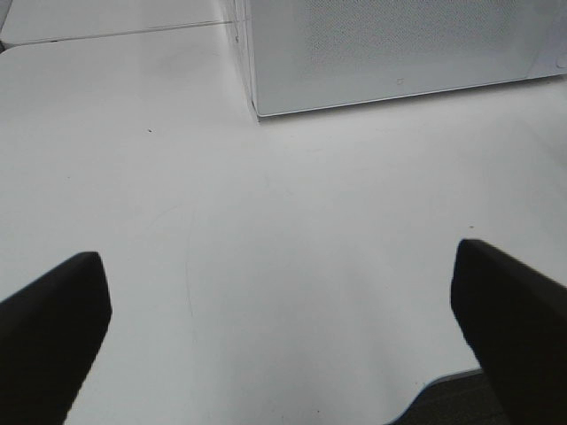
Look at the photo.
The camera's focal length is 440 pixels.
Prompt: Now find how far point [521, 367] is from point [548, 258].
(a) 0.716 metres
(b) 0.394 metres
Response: b

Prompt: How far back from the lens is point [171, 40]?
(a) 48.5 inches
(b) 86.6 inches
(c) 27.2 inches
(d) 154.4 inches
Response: c

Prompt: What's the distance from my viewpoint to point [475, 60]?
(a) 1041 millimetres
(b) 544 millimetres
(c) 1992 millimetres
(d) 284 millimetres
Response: b

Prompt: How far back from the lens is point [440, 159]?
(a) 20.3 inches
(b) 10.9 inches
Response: a

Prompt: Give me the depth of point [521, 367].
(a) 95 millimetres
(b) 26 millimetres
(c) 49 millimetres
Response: a

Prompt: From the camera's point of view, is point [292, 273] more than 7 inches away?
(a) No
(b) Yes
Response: b

